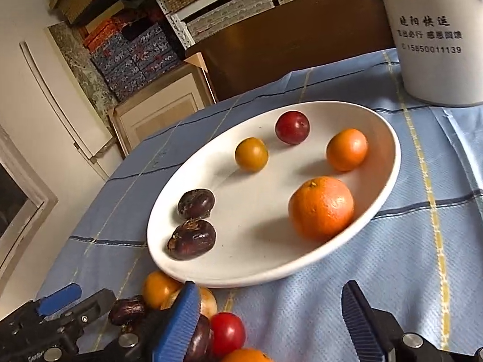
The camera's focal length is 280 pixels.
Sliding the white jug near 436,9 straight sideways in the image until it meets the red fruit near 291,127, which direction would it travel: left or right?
left

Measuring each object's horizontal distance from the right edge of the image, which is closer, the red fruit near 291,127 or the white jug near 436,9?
the white jug

